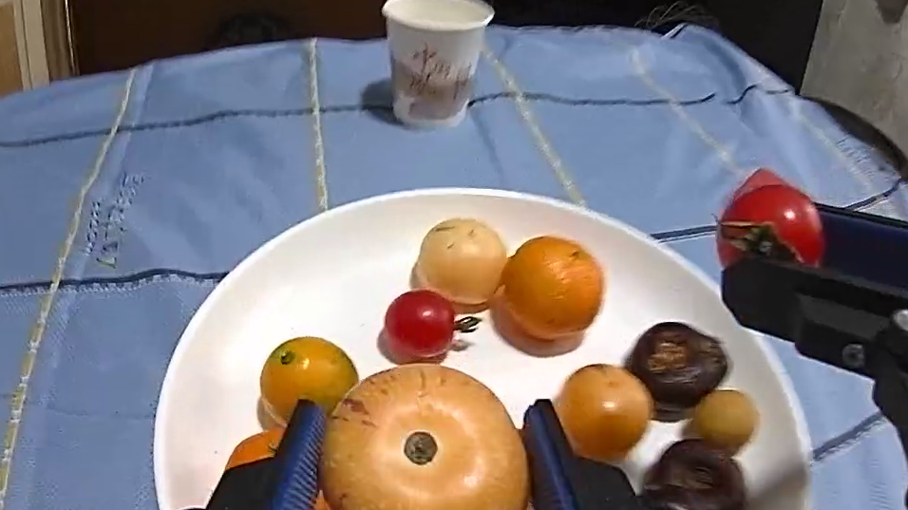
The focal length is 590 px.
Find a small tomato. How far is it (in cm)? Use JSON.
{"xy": [420, 325], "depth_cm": 23.8}
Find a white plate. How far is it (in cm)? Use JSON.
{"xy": [232, 368], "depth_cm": 21.9}
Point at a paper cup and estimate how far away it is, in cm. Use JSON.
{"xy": [437, 55], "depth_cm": 35.7}
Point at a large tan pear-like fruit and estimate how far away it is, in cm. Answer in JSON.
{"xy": [426, 469], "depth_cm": 10.2}
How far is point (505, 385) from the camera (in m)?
0.25
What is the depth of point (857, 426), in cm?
24.0
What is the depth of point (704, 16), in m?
1.19
